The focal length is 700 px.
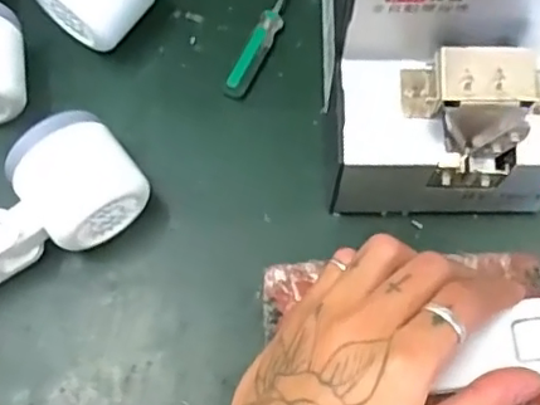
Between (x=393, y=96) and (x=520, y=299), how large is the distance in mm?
116

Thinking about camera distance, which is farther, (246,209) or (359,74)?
(246,209)

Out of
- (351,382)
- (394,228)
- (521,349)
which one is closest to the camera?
(351,382)

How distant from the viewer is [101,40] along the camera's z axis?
42.4 centimetres

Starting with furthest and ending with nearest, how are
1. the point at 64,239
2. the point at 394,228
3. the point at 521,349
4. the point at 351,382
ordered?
the point at 394,228 > the point at 64,239 > the point at 521,349 > the point at 351,382

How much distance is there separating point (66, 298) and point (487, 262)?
233 mm

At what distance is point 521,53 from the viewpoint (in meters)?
0.33

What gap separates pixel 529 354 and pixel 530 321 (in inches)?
0.65

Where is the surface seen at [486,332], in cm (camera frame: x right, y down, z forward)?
(10.4, 6.2, 32.8)

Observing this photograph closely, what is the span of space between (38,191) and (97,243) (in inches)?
1.63

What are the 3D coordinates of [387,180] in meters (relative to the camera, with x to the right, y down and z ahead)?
(0.068, -0.012, 0.405)

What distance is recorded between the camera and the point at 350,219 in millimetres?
410

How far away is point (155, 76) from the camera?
0.45 m

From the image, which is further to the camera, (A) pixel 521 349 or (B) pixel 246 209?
(B) pixel 246 209

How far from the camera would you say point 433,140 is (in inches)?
13.44

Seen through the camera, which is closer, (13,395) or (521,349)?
(521,349)

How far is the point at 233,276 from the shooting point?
401 millimetres

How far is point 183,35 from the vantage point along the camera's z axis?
450 millimetres

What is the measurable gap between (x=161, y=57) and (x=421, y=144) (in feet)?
0.61

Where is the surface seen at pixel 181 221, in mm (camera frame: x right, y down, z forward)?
(-51, 12, 415)

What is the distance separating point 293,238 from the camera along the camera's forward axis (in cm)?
40.9

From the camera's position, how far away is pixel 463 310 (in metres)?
0.29

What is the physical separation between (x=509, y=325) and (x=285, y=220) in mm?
141
